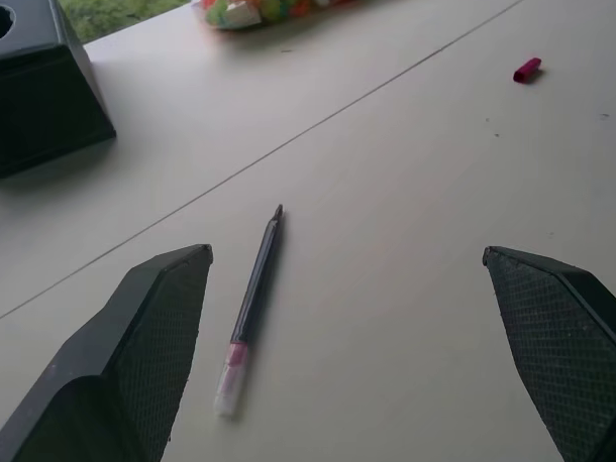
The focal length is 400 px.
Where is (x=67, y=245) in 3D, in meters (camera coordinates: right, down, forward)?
(-0.162, 0.010, 0.267)

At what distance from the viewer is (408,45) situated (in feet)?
1.272

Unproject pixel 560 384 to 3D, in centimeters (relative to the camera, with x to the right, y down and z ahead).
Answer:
(4.7, 2.9, 7.3)

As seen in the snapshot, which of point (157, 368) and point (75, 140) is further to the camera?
point (75, 140)

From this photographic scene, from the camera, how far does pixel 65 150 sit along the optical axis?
323 millimetres

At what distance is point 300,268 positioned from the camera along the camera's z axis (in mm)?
238

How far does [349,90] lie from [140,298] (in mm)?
320

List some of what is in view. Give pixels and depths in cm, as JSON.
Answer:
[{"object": "marker", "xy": [252, 298], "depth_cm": 22.1}]

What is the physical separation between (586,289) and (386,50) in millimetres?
368

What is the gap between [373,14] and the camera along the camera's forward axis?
43.7cm

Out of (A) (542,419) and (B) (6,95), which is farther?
(B) (6,95)

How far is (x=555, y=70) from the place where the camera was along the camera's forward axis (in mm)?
336

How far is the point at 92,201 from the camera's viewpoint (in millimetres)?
293

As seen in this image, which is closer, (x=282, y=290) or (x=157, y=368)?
(x=157, y=368)

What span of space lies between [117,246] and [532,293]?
25.0 cm

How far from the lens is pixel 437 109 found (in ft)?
1.059

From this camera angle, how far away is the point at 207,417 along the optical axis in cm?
18.9

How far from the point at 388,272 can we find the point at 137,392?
0.182m
